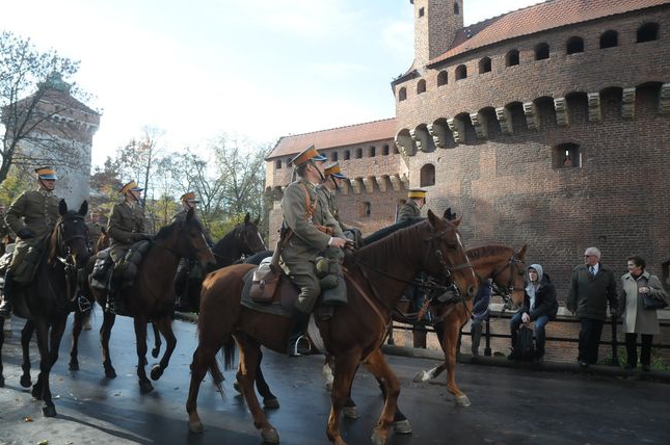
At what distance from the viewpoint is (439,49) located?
24721 millimetres

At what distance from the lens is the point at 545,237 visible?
19.2m

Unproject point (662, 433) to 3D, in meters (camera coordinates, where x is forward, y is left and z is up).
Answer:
(5.45, -3.52, -2.26)

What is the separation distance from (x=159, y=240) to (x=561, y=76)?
16.7 metres

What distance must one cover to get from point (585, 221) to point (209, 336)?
16837 millimetres

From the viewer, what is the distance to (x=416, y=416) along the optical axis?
599 centimetres

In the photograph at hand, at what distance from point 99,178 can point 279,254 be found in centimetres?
4121

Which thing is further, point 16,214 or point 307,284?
point 16,214

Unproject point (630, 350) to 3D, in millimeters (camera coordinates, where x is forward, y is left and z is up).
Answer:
(8778, -5109, -2222)

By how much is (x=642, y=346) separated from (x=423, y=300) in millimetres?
4502

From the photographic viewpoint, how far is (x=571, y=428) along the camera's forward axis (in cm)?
557

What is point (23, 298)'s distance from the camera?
6458 millimetres

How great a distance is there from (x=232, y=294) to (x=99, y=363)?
15.9 ft

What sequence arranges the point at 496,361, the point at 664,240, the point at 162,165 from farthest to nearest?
the point at 162,165
the point at 664,240
the point at 496,361

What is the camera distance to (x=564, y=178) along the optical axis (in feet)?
62.8

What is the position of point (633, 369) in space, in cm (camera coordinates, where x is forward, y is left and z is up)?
(851, -500, -247)

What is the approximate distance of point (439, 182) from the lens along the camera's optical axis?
22.8m

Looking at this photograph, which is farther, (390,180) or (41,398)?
(390,180)

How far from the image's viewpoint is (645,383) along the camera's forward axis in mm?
8099

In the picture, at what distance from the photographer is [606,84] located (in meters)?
18.0

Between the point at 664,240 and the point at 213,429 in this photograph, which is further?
the point at 664,240

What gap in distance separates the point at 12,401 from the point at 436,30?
2374cm

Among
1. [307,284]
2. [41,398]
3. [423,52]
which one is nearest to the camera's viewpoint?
[307,284]
